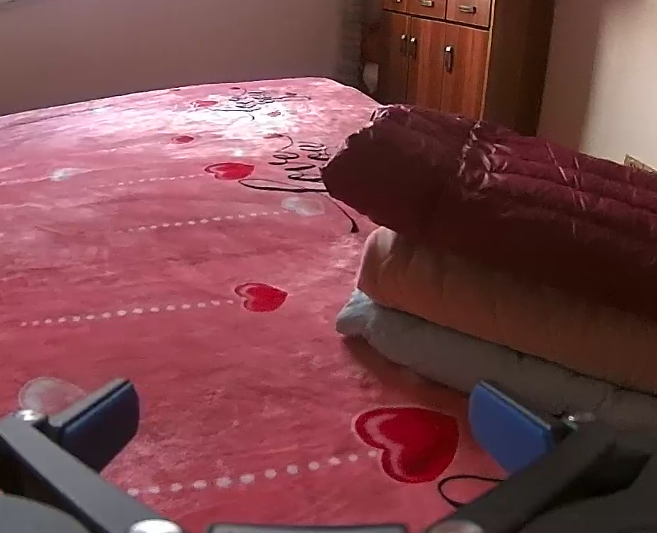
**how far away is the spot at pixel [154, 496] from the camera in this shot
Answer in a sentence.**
The camera is 34.0 centimeters from the spot at pixel [154, 496].

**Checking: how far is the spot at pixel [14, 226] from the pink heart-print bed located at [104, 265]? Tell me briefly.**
About 21.9 centimeters.

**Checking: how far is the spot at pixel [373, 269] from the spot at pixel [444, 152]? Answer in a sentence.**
That's roughly 12.2 centimeters.

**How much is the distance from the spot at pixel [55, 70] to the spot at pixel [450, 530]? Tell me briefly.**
Close to 256.6 centimeters.

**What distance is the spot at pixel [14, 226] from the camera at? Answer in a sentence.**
It's roughly 67.2 centimeters from the lens.

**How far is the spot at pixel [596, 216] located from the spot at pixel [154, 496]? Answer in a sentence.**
I get 38.3 centimeters.

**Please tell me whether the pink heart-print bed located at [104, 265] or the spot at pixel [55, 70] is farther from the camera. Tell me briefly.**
Probably the spot at pixel [55, 70].

